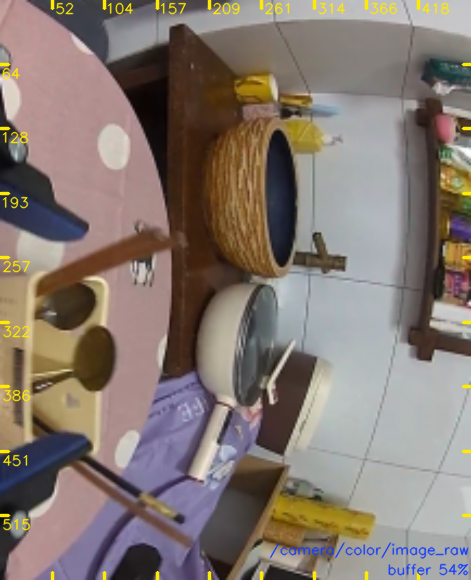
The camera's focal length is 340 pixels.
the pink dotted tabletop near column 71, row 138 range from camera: 14.3 inches
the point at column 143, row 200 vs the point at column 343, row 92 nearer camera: the point at column 143, row 200
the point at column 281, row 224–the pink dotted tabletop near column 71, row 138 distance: 25.7 inches
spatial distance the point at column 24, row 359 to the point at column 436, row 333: 39.9 inches
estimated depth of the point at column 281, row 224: 36.6 inches
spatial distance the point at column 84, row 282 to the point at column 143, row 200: 12.6 inches
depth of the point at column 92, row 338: 9.0 inches
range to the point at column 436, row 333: 34.6 inches
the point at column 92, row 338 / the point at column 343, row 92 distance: 41.3 inches
